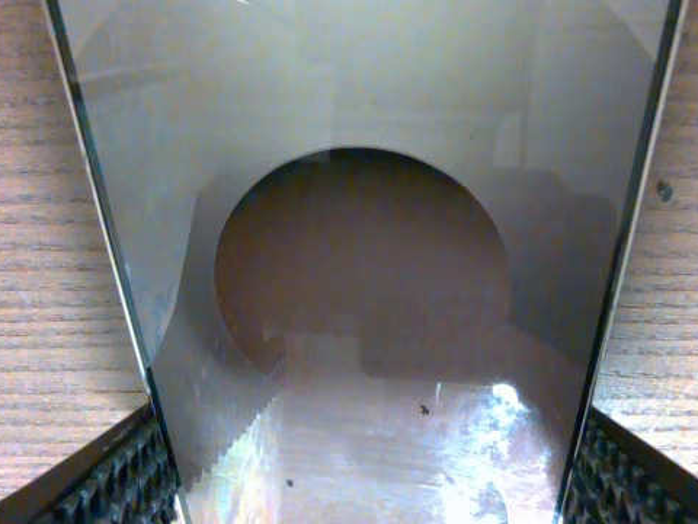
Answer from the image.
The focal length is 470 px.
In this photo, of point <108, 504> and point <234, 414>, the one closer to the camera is point <108, 504>.
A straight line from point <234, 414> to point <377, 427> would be three centimetres long.
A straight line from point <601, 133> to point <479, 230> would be two centimetres long.
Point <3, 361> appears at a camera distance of ten centimetres.
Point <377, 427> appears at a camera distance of nine centimetres.
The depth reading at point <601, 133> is seven centimetres.
